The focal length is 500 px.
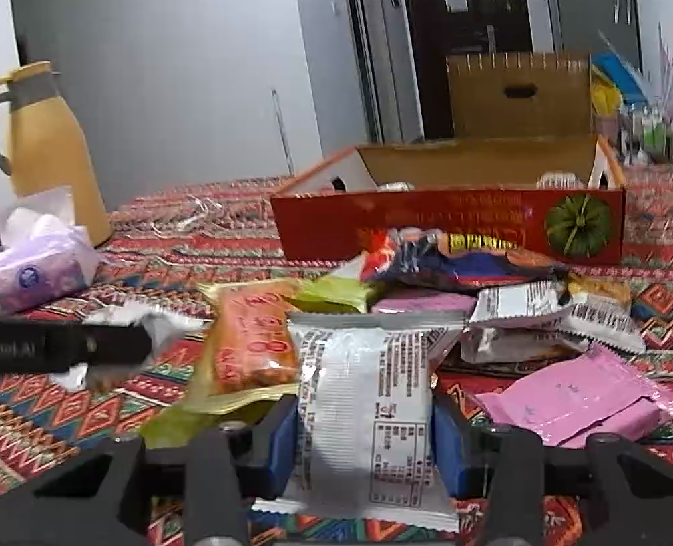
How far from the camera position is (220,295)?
0.35 meters

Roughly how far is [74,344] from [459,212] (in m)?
0.33

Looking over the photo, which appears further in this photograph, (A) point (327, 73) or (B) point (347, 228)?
(A) point (327, 73)

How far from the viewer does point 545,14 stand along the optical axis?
3908 mm

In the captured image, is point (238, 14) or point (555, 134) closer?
point (555, 134)

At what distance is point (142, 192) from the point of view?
12.298 ft

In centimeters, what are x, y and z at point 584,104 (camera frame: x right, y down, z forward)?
(63.5, -44.4, 111.8)

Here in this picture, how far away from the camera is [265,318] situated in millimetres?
321

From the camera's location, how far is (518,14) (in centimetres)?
401.3

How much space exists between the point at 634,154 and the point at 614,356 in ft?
6.69

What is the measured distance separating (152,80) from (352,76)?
1.47 m

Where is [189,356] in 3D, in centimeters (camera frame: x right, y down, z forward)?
(-11.3, 6.3, 36.5)

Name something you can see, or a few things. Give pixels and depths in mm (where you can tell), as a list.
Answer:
- yellow jug [52, 149]: 638 mm
- silver-white packet [365, 382]: 125 mm
- open red cardboard box [431, 222]

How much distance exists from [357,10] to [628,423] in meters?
4.00

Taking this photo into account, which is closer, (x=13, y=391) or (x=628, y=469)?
(x=628, y=469)

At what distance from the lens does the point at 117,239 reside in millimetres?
727

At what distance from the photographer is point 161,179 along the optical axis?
3617 millimetres

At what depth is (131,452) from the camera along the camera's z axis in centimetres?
8.2
